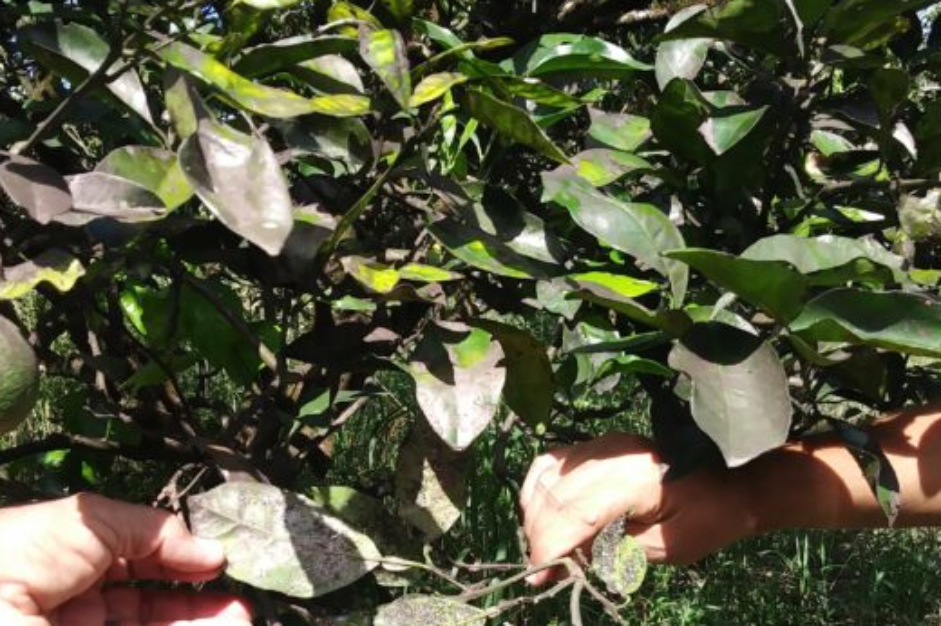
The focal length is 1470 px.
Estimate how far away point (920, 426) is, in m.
0.83
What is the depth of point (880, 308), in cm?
59.2
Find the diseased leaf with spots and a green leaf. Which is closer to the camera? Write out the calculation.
Diseased leaf with spots: pixel (281, 540), depth ≈ 66.2 cm
Green leaf: pixel (894, 324), depth ≈ 59.4 cm
Comparison: 59.4 < 66.2
Closer to the camera: green leaf
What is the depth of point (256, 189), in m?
0.54
